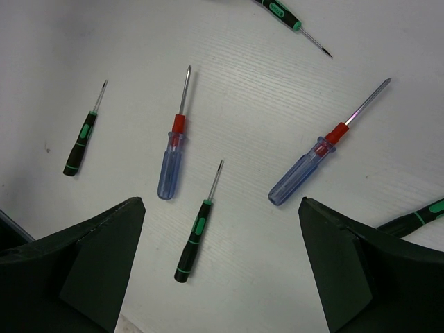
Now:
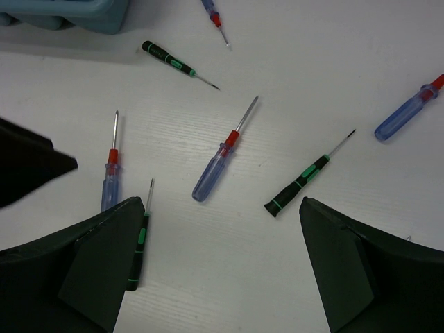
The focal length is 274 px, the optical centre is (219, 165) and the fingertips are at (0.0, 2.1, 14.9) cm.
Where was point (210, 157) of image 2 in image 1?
[301, 150]
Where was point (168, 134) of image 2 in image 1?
[250, 108]
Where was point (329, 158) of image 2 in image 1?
out of view
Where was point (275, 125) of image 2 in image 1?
[405, 125]
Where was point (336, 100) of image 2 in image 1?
out of view
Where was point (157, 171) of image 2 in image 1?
[229, 151]
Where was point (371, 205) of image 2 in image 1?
out of view
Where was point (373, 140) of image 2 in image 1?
out of view
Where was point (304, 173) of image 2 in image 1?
[434, 207]
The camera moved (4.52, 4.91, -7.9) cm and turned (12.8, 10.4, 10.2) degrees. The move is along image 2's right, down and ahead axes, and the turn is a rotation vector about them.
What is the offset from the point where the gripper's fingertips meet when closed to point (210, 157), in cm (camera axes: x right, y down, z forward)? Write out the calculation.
Same point in image 1: (301, 150)
Lens distortion: small
Corrected for the turn = (301, 150) rotated by (-12.8, -10.4, -10.2) degrees = (251, 201)
Shift in y = 201 - 157 = 44 px
Pixels from centre = 201 - 165 = 36 px
Depth = (focal length * move down - pixels from centre * move ahead) / shift = (274 * 4.91 - 36 * (-7.9)) / 44 = (1345.34 - (-284.4)) / 44 = 1629.74 / 44 = 37.0 cm
Right of the camera = (x - centre x) * depth / focal length = (210 - 219) * 37.0 / 274 = -1.2 cm
Down from the camera = (y - centre y) * depth / focal length = (157 - 165) * 37.0 / 274 = -1.1 cm
Offset = (right, down, depth) - fingertips = (-1.2, -1.1, 37.0) - (0.0, 2.1, 14.9) = (-1.2, -3.2, 22.1) cm
Would closing now pinch that exact spot? no
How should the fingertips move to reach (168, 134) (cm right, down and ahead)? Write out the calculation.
Same point in image 1: (250, 108)
Lens distortion: small
Corrected for the turn = (250, 108) rotated by (-12.8, -10.4, -10.2) degrees = (195, 170)
Shift in y = 170 - 134 = 36 px
Pixels from centre = 170 - 165 = 5 px
Depth = (focal length * move down - pixels from centre * move ahead) / shift = (274 * 4.91 - 5 * (-7.9)) / 36 = (1345.34 - (-39.5)) / 36 = 1384.84 / 36 = 38.5 cm
Right of the camera = (x - centre x) * depth / focal length = (168 - 219) * 38.5 / 274 = -7.2 cm
Down from the camera = (y - centre y) * depth / focal length = (134 - 165) * 38.5 / 274 = -4.4 cm
Offset = (right, down, depth) - fingertips = (-7.2, -4.4, 38.5) - (0.0, 2.1, 14.9) = (-7.2, -6.5, 23.6) cm
Would closing now pinch that exact spot? no
